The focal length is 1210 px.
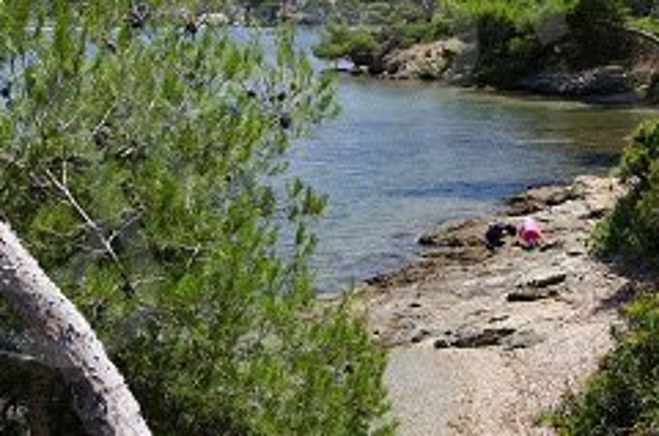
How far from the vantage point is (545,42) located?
191ft

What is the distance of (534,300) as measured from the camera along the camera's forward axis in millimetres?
19000

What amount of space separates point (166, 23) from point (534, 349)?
1010 centimetres

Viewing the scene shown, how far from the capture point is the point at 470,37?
6649cm

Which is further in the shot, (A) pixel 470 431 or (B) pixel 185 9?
(A) pixel 470 431

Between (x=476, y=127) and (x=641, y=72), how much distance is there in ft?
35.5

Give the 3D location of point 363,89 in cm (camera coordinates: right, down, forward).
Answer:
(181, -695, 6521)

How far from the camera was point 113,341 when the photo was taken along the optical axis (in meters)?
6.91

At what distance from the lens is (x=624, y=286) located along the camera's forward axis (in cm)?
1789

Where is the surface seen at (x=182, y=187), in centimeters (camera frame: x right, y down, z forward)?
(-85, -17, 698)

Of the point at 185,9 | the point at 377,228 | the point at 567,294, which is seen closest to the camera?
the point at 185,9

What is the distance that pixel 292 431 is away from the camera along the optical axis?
7246 millimetres

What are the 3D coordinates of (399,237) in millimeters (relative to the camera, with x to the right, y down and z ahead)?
(1446, 380, 25956)

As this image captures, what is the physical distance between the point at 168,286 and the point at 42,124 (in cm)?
121

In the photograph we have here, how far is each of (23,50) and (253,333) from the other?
215 cm

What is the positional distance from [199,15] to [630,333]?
506cm

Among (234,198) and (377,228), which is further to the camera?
(377,228)

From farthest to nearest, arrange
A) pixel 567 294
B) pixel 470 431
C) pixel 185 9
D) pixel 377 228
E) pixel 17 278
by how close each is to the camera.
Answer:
pixel 377 228 > pixel 567 294 > pixel 470 431 > pixel 185 9 > pixel 17 278

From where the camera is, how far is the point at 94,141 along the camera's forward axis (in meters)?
7.04

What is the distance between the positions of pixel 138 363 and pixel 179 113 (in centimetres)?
148

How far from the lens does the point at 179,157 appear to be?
7.14 metres

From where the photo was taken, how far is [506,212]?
91.8 feet

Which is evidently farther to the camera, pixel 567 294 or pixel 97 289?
pixel 567 294
